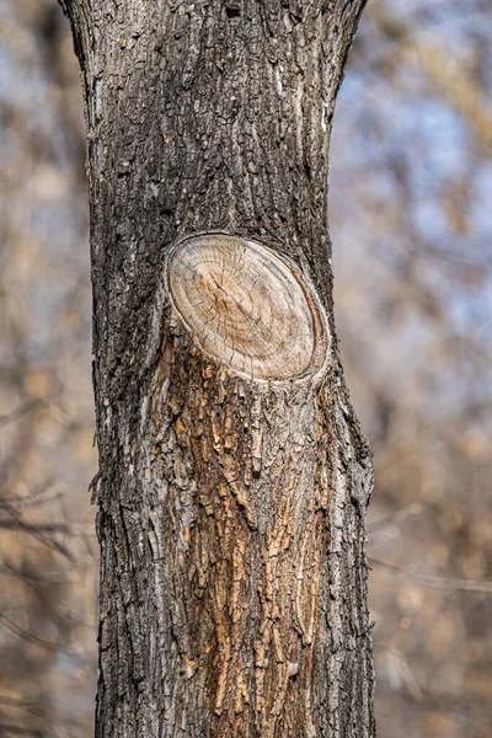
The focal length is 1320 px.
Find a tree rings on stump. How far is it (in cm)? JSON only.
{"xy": [247, 306], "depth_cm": 133.9}
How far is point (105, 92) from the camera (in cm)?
149.1
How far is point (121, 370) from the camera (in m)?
1.368
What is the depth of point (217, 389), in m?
1.295
